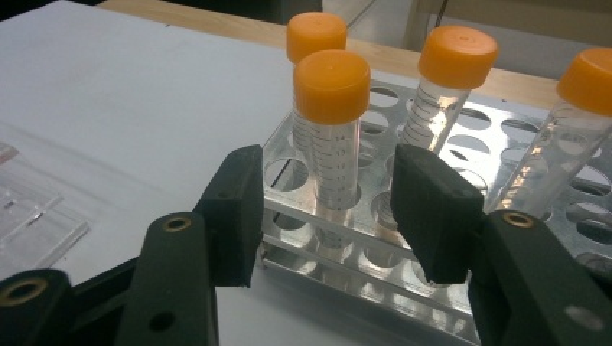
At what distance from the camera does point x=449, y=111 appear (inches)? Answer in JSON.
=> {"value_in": 4.1}
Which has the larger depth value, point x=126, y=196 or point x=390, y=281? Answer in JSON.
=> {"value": "point x=126, y=196"}
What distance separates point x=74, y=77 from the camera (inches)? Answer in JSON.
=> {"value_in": 12.6}
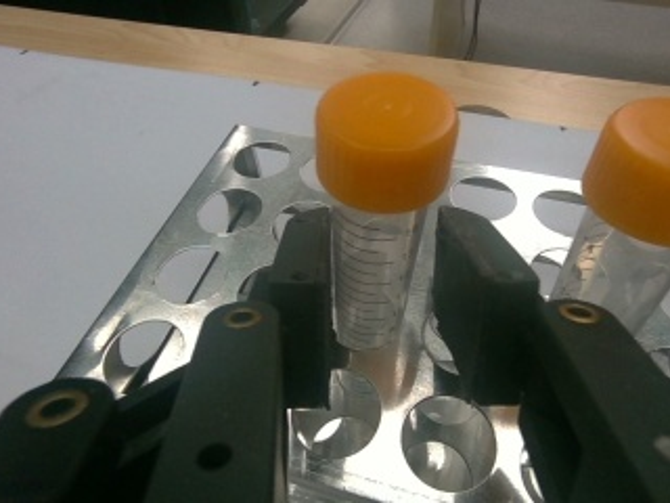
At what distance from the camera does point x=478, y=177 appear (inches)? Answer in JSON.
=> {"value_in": 5.4}
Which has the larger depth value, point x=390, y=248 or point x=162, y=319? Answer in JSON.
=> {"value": "point x=162, y=319"}
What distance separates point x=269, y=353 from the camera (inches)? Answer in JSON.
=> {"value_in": 2.5}
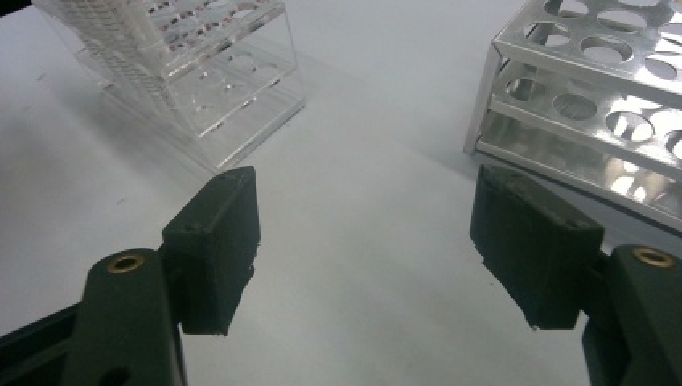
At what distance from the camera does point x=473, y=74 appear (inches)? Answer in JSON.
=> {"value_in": 9.9}
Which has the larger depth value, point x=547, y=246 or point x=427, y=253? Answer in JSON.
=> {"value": "point x=427, y=253"}
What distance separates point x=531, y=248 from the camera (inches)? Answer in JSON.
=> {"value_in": 3.1}
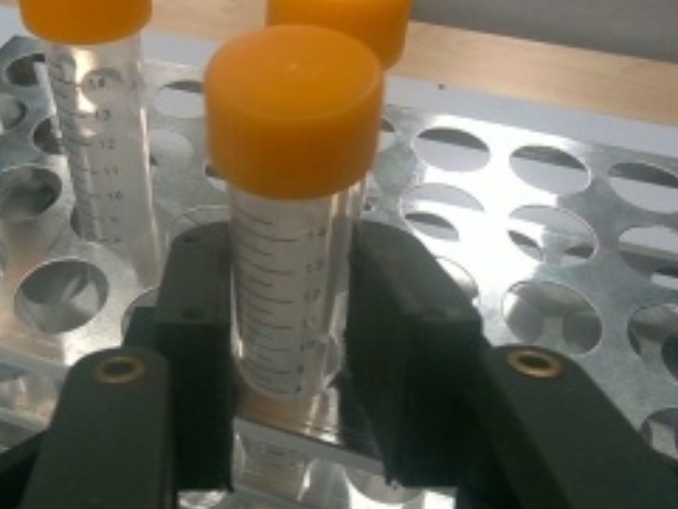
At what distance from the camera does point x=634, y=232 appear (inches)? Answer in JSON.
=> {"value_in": 5.9}
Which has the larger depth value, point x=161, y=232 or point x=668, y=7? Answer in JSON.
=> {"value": "point x=668, y=7"}
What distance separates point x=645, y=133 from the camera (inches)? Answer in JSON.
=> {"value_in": 12.3}
